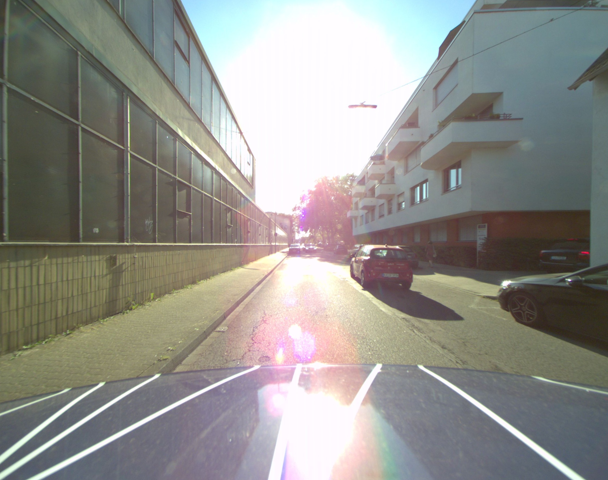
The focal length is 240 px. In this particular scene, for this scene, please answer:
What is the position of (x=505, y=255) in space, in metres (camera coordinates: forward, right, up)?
(12.06, 10.13, -0.81)

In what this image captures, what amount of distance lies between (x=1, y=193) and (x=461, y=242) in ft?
61.9

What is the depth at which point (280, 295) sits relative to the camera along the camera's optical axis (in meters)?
7.71

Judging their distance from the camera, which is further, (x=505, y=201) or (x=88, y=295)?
(x=505, y=201)

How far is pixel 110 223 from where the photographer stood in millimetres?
4459

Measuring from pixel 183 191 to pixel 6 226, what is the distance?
464 centimetres

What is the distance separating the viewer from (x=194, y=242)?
8.05 m

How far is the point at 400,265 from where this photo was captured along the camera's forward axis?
325 inches

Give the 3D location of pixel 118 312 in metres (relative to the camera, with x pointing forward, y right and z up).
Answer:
(4.44, -3.58, -1.39)

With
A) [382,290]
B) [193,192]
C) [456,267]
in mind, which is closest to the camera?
[382,290]

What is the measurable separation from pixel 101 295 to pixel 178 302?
203cm

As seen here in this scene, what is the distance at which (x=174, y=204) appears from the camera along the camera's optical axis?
682 centimetres

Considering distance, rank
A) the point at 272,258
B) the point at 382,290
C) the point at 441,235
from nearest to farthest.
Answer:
1. the point at 382,290
2. the point at 441,235
3. the point at 272,258

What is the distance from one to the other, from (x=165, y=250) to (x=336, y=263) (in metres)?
17.3

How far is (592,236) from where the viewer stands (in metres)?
7.12

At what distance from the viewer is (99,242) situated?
13.9 ft

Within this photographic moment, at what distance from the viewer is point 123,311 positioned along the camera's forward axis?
14.9ft

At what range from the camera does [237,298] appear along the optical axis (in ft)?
22.0

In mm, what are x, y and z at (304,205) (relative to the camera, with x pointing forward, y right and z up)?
(70612, 151, 10212)

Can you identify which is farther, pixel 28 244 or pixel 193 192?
pixel 193 192

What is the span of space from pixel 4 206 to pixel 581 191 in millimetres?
19828

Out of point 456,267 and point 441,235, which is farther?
point 441,235

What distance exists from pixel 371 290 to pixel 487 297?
4.69 meters
